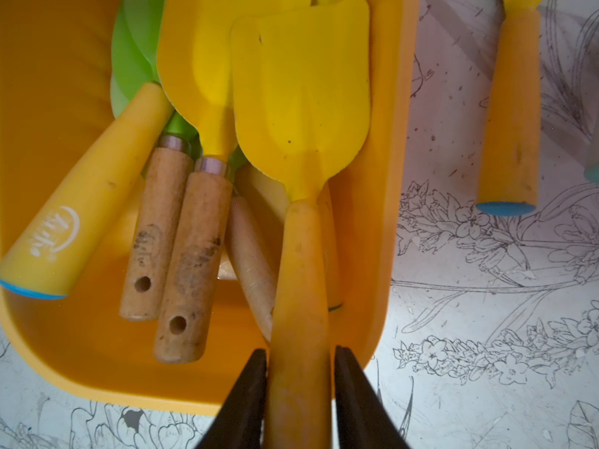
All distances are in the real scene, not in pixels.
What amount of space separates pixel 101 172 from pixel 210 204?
4.9 centimetres

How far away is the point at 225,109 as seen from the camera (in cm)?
13.8

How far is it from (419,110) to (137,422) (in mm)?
277

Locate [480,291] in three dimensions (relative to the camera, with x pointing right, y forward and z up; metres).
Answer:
(0.117, 0.162, -0.040)

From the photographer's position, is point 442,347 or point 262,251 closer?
point 262,251

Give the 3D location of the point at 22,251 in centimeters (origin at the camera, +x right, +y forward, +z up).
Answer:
(-10.8, 9.9, -1.0)

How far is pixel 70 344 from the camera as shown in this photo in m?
0.12

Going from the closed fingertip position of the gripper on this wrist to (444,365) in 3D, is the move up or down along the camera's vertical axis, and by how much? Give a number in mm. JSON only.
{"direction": "down", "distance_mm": 38}

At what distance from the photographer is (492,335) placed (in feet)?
0.54

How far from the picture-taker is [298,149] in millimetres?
120

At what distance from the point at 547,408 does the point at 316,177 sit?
211mm

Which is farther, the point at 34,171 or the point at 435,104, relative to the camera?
the point at 435,104

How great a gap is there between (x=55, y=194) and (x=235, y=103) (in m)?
0.09

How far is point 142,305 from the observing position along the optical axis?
116mm

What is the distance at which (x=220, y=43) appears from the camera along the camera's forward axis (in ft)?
0.44

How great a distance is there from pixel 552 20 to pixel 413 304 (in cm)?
17.9

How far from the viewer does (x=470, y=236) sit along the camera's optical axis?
0.523 feet

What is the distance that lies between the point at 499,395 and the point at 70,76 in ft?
1.01

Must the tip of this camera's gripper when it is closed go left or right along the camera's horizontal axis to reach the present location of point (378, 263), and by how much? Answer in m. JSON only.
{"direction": "right", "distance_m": 0.029}

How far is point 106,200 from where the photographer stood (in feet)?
0.38

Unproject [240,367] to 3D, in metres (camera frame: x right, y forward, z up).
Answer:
(-0.029, 0.126, -0.066)

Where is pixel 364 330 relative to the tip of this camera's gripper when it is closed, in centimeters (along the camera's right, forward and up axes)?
(2.5, 0.8, 0.9)

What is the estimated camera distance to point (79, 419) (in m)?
0.19

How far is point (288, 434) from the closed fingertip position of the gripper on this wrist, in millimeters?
26

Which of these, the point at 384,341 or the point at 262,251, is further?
the point at 384,341
